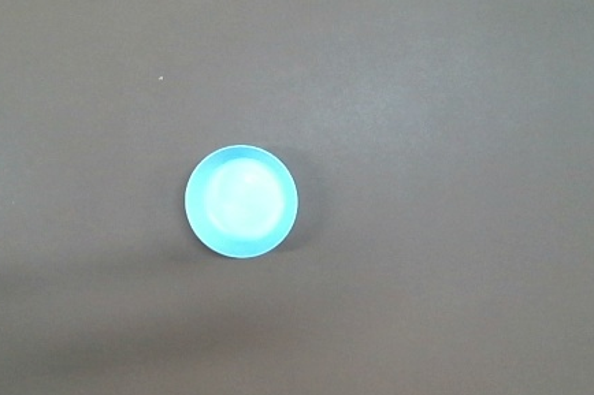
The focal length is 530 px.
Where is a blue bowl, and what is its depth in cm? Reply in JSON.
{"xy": [241, 193], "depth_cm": 60.4}
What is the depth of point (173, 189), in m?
0.609
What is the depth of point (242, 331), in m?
0.633
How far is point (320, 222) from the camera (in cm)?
60.9
